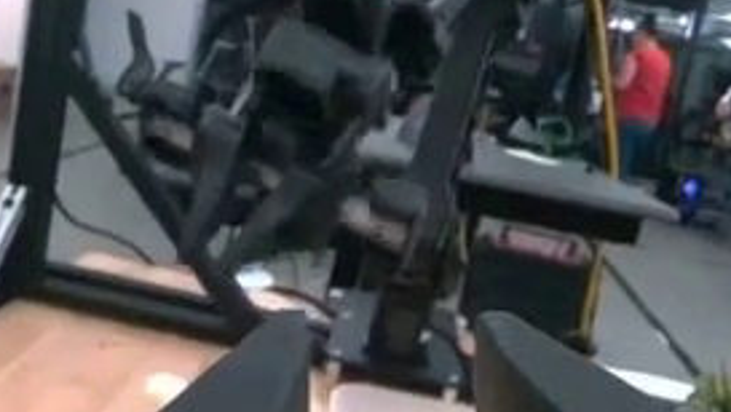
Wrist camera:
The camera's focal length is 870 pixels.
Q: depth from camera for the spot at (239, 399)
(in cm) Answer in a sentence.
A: From the viewpoint of this photo, the spot at (239, 399) is 7.9 centimetres away.
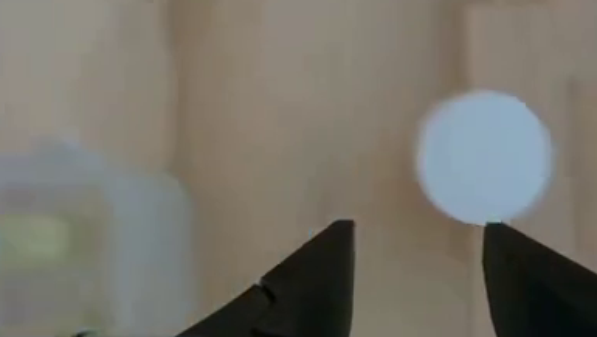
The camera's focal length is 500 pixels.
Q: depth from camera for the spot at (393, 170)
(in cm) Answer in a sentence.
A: From the viewpoint of this photo, the spot at (393, 170) is 23.7 centimetres away.
